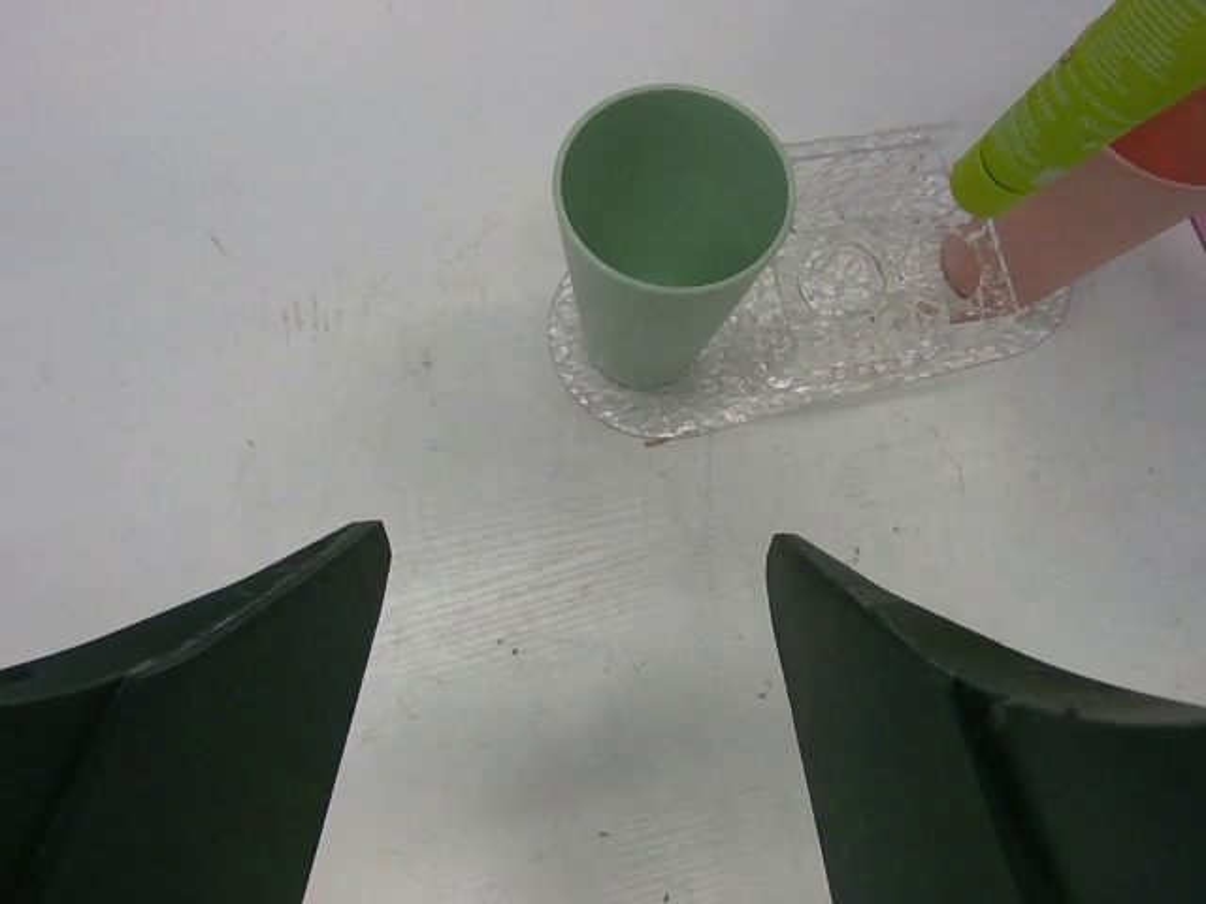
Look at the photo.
* **greater camera distance (the lime-green tube at pixel column 1137, row 61, the pale green cup at pixel column 671, row 179):** The pale green cup
* **the pale green cup at pixel column 671, row 179 breadth:** 0.083m
